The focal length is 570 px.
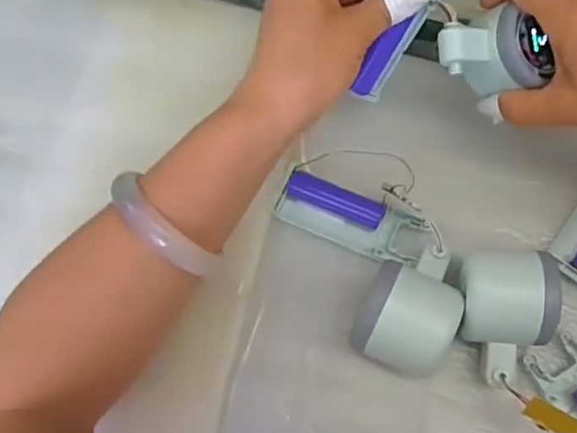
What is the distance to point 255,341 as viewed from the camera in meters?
0.38

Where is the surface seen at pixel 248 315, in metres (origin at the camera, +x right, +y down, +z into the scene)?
(-0.025, 0.065, 0.382)

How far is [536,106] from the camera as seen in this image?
30.7 cm

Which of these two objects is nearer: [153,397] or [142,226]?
[142,226]

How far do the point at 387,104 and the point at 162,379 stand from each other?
234 millimetres

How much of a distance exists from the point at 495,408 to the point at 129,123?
0.31 m

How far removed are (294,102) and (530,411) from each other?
20.9cm

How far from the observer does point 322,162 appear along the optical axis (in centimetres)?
40.7

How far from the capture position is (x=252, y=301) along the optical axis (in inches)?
15.12

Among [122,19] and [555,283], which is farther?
[122,19]

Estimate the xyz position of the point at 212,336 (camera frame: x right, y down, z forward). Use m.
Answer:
(-0.048, 0.078, 0.379)

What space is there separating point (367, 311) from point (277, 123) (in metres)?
0.12

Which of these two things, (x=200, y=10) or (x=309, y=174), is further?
(x=200, y=10)

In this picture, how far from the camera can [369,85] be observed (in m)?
0.37

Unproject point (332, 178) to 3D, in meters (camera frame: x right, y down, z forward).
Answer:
(0.032, -0.027, 0.407)

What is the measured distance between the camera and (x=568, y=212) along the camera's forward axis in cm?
37.4

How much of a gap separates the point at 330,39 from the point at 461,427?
246 mm

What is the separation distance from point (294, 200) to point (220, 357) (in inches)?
4.44

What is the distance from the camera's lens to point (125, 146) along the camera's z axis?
1.356 feet

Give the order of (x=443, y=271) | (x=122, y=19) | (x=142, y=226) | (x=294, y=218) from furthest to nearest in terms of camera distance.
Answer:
(x=122, y=19) > (x=294, y=218) > (x=443, y=271) > (x=142, y=226)

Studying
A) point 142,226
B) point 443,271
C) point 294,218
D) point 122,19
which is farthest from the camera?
point 122,19

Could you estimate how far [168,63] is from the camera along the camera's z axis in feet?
1.42

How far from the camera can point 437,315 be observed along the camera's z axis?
1.034 feet
